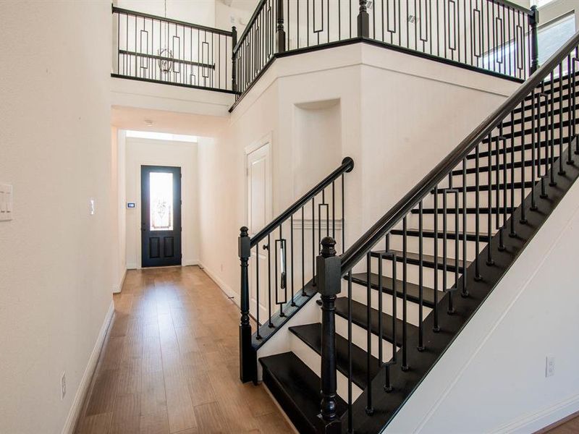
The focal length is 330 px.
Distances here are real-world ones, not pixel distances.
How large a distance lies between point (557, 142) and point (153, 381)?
360cm

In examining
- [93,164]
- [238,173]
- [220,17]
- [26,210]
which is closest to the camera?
[26,210]

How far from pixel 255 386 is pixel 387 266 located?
139 centimetres

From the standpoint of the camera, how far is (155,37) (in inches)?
244

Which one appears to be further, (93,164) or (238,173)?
(238,173)

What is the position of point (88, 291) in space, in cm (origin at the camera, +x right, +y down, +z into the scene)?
(-156, 57, 250)

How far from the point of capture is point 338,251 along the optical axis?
3051 mm

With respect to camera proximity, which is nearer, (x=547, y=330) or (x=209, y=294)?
(x=547, y=330)

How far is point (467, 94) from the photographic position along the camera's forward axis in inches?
135

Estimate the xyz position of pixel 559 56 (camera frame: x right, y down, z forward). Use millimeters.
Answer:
(1649, -986, 2014)

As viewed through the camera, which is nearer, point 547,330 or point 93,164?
point 547,330

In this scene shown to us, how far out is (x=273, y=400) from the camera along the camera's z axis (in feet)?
7.47

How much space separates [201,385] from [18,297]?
1632mm

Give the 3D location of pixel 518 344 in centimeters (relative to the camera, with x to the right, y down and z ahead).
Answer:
(132, 74, 189)

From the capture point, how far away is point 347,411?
161cm

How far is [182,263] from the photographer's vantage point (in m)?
7.74

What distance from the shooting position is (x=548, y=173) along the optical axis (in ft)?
6.70

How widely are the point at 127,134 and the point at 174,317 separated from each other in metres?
5.16

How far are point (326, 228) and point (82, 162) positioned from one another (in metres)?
2.05

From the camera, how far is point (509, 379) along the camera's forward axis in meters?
1.88

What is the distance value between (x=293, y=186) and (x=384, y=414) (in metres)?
2.04

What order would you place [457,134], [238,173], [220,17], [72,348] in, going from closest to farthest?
[72,348], [457,134], [238,173], [220,17]

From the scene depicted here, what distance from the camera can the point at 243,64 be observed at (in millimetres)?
4449
